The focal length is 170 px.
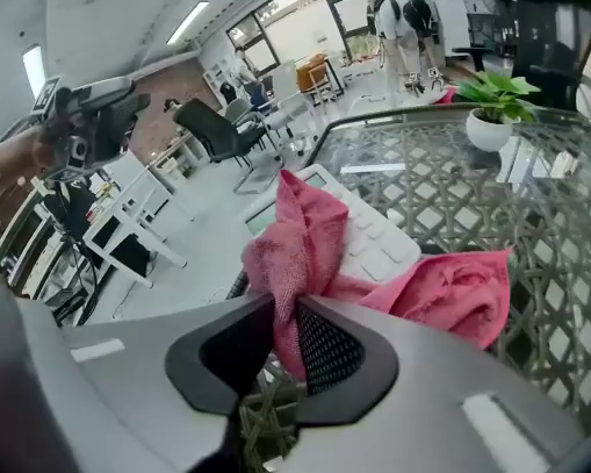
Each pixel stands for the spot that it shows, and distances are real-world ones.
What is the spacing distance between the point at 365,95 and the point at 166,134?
13.162 ft

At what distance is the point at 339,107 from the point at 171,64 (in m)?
4.123

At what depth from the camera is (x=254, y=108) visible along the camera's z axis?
3.984ft

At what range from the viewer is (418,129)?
9.05 inches

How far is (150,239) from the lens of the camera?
1097mm

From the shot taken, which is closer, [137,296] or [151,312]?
[151,312]

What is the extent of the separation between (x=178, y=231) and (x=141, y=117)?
9.757 feet

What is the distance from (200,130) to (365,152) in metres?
1.501

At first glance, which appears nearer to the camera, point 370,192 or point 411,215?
point 411,215

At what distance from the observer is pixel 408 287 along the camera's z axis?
0.114 m

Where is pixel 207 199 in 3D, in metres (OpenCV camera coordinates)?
(-1.108, -0.444, 1.992)

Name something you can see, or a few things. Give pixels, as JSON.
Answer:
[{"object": "calculator", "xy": [379, 241]}, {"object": "cloth", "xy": [297, 248]}]

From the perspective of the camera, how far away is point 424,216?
0.160 metres

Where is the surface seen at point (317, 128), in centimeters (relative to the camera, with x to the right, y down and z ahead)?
(29.2, -134.9, 192.3)

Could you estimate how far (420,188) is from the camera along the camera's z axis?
17.8cm

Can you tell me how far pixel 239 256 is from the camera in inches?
47.07

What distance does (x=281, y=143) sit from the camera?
6.325 ft

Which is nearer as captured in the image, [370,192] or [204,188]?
[370,192]
